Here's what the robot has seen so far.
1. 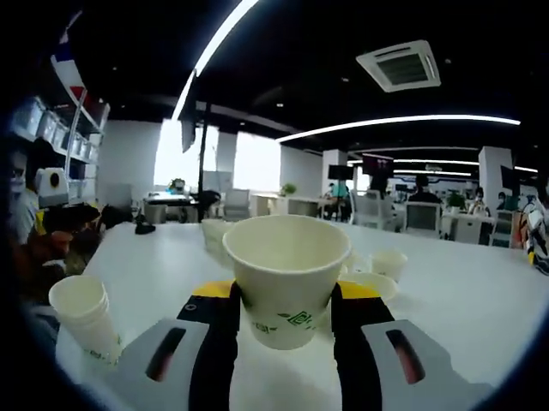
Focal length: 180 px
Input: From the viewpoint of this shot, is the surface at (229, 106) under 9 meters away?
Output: Yep
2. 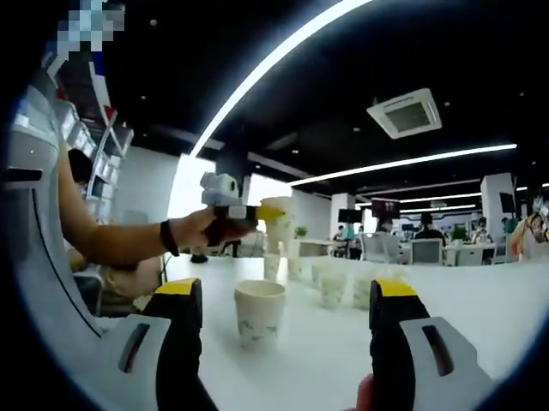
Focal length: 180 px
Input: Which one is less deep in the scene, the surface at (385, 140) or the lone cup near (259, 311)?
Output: lone cup near (259, 311)
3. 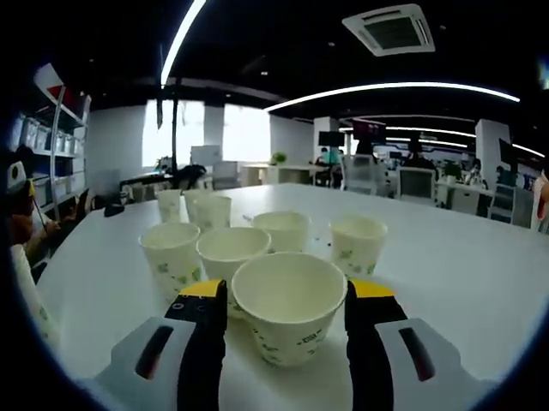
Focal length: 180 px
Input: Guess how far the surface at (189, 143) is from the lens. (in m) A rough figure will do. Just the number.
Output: 4.3
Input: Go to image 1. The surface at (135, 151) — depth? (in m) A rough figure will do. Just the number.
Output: 3.5
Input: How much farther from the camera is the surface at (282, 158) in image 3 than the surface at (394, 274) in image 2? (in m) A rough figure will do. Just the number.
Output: 4.1
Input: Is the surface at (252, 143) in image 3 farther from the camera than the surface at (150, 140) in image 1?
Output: Yep
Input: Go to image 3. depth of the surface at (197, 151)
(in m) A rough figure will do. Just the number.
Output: 4.3
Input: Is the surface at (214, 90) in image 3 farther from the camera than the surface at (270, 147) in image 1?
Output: Nope
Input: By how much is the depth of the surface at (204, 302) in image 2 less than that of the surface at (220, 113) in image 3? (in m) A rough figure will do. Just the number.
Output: 4.4
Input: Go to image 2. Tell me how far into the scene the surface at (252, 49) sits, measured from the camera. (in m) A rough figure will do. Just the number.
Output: 1.6
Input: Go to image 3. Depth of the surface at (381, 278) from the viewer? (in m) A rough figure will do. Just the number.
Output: 0.2
